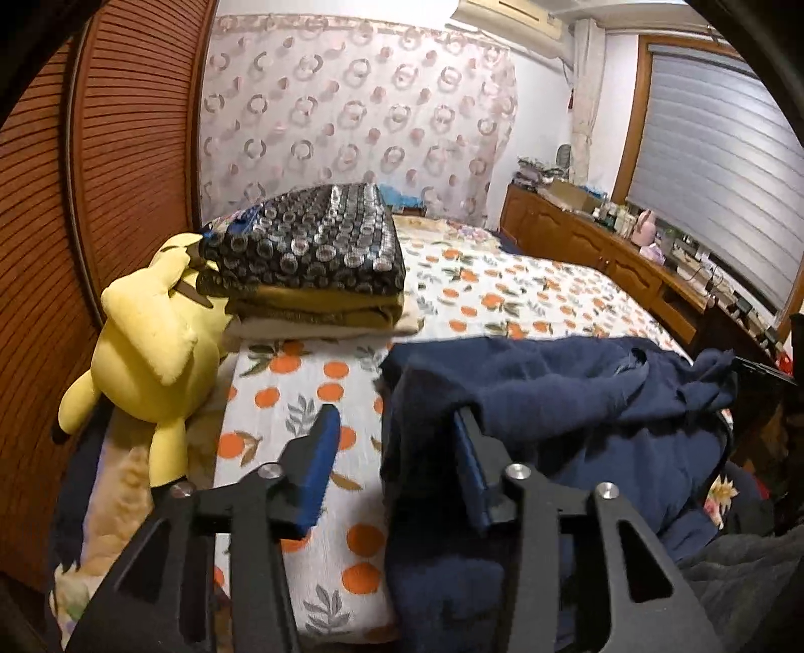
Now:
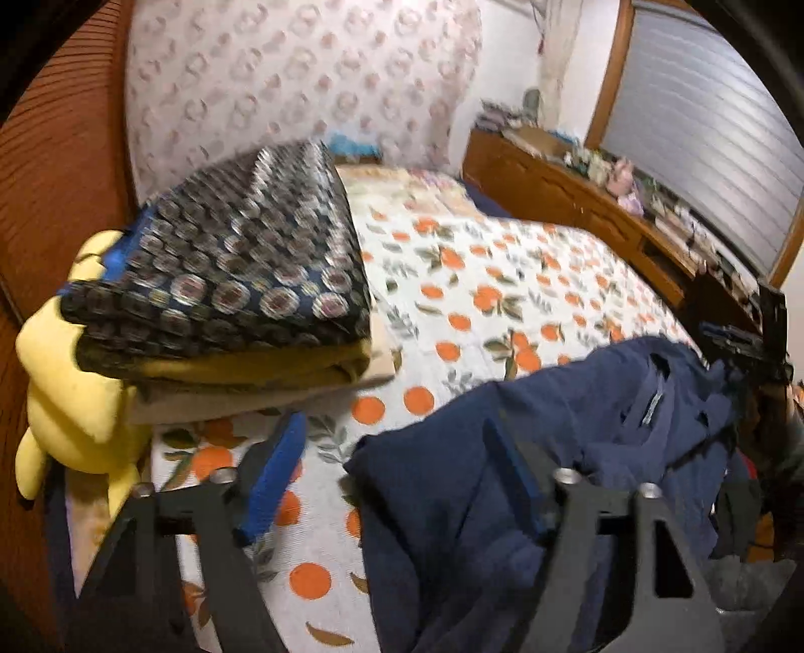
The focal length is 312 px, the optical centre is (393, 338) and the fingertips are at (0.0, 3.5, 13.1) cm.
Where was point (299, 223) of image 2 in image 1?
[362, 231]
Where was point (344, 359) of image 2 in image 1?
[386, 303]
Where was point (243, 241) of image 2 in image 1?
[325, 236]
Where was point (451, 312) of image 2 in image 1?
[464, 305]
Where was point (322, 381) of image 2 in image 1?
[369, 322]
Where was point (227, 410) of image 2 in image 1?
[301, 333]
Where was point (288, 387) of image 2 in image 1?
[346, 323]
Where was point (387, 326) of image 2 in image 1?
[416, 306]
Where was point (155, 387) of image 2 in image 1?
[252, 313]
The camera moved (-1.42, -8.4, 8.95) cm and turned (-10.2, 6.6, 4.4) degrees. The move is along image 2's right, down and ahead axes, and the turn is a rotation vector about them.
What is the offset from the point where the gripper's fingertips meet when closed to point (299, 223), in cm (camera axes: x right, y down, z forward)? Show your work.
In image 1: (362, 231)
Lens distortion: small
Corrected for the turn = (362, 231) rotated by (10.2, -6.6, -4.4) degrees = (310, 166)
Parallax in y = 166 - 223 = -57 px
Pixels from centre = 166 - 338 = -172 px
Depth = (focal length · move down - pixels from centre · move ahead) / parallax = (312 · (-8.4) - (-172) · 8.95) / (-57) = (-2620.8 - (-1539.4)) / (-57) = -1081.4 / (-57) = 19.0 cm
Right of the camera ≈ -6.2 cm
Down from the camera ≈ -7.5 cm
Offset = (right, down, depth) - fingertips = (-6.2, -7.5, 19.0) - (0.0, 3.5, 13.1) = (-6.2, -11.0, 5.9) cm
Between the fingers? no
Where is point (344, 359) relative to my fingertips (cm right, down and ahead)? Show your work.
In image 1: (386, 303)
Lens distortion: small
Corrected for the turn = (386, 303) rotated by (10.2, -6.6, -4.4) degrees = (344, 246)
Parallax in y = 246 - 359 = -113 px
Pixels from centre = 246 - 338 = -92 px
Depth = (focal length · move down - pixels from centre · move ahead) / parallax = (312 · (-8.4) - (-92) · 8.95) / (-113) = (-2620.8 - (-823.4)) / (-113) = -1797.4 / (-113) = 15.9 cm
Right of the camera = (x - centre x) · depth / focal length = (344 - 393) · 15.9 / 312 = -2.5 cm
Down from the camera = (y - centre y) · depth / focal length = (359 - 338) · 15.9 / 312 = 1.1 cm
Offset = (right, down, depth) - fingertips = (-2.5, 1.1, 15.9) - (0.0, 3.5, 13.1) = (-2.5, -2.4, 2.8) cm
Between the fingers? no
